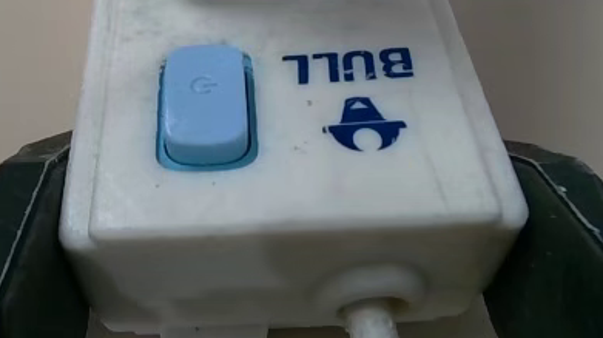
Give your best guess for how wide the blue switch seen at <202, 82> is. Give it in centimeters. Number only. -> 1.1
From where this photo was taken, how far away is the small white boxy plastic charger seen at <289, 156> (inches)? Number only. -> 2.9
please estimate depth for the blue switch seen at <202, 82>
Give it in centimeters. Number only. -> 7.8
